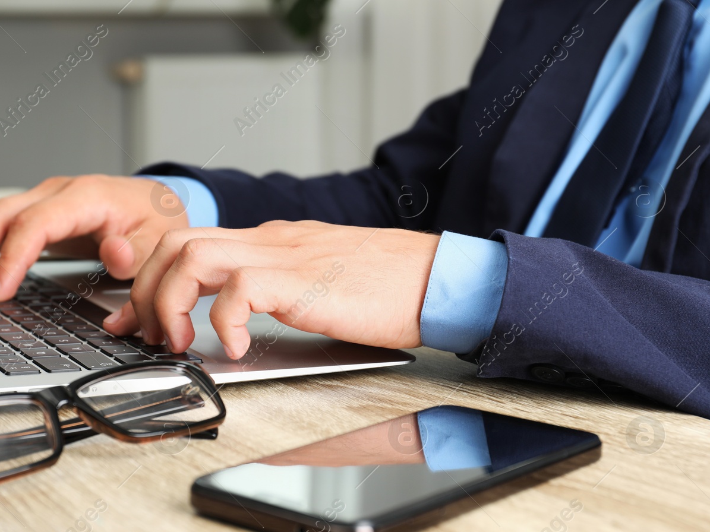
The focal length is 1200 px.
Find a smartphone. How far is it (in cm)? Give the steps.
Position in the image: (390, 477)
Endpoints: (199, 511), (598, 437)
Apparent size = sqrt((598 - 199)**2 + (511 - 437)**2) = 406 px
True size ~ 13.9 cm
Distance = focal length * true size / apparent size = 1200 * 13.9 / 406 = 41.1 cm
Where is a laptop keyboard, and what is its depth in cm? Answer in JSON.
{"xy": [29, 331], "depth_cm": 59.6}
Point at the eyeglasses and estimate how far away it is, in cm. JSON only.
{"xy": [38, 427], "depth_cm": 44.0}
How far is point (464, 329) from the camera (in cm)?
55.1
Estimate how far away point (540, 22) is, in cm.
87.5
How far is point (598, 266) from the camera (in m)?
0.542
